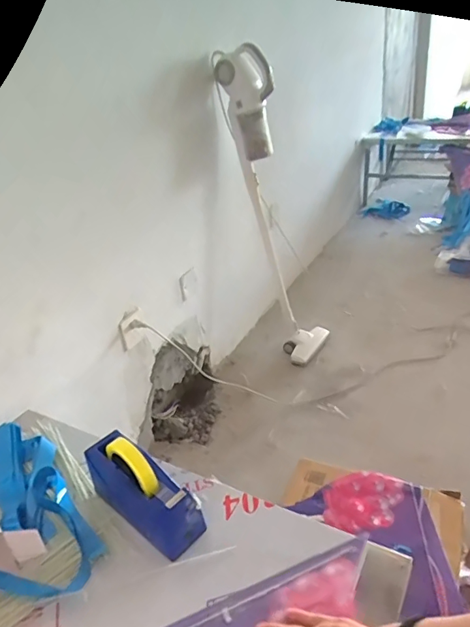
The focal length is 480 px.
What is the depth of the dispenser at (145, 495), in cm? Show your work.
Endpoints: (92, 445), (196, 540)
Actual size ≈ 21.4 cm
Size in the image = sqrt((196 - 92)^2 + (540 - 445)^2) = 141 px
Distance from the camera = focal length * actual size / size in the image = 480 * 21.4 / 141 = 72.9 cm
